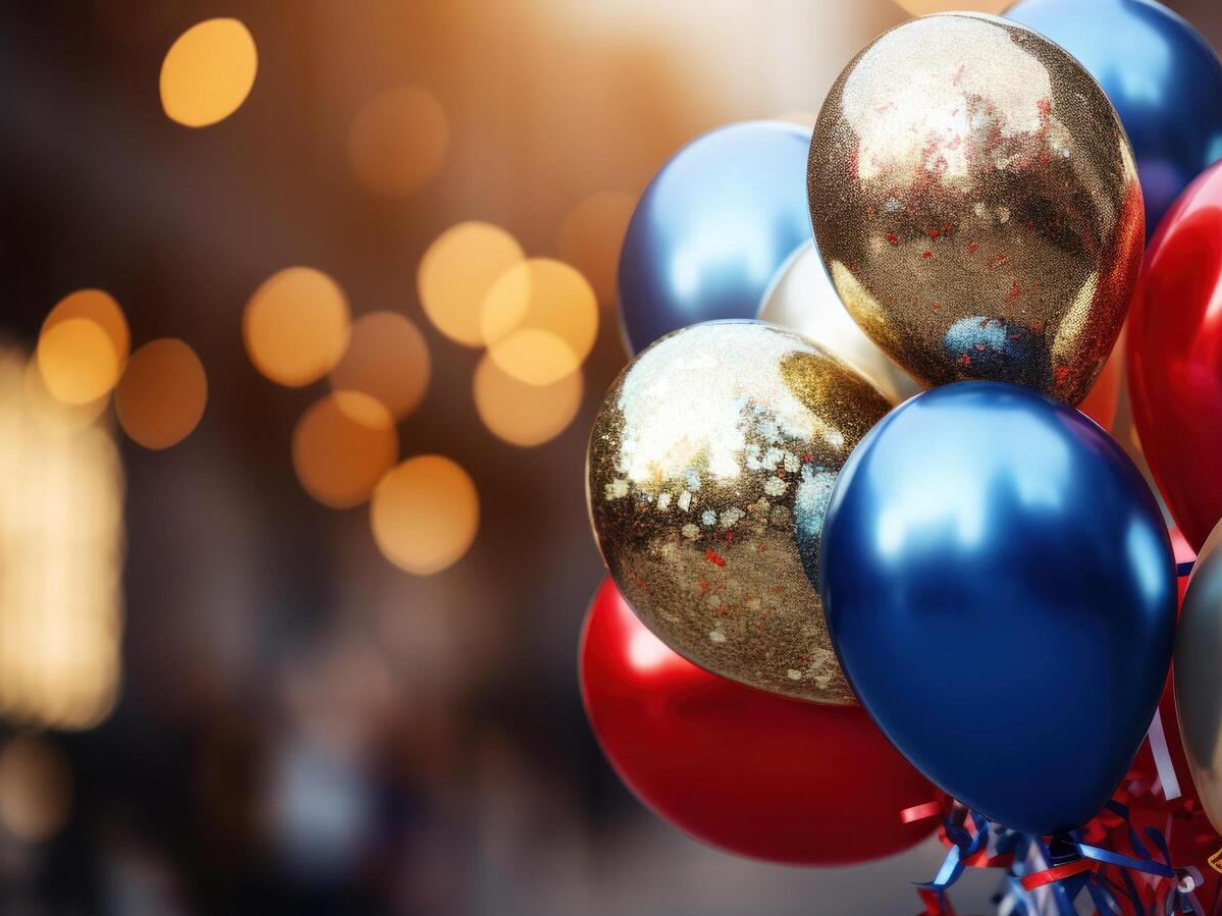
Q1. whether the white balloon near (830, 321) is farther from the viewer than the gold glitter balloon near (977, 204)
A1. yes

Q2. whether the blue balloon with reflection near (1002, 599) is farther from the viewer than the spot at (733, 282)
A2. no

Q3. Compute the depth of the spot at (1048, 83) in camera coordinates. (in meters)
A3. Maybe 1.470 m.

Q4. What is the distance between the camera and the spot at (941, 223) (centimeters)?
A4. The depth is 144.6 cm.

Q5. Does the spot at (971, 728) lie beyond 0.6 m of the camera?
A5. yes

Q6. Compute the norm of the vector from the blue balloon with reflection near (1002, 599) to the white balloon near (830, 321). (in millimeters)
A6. Straight line: 441 mm.

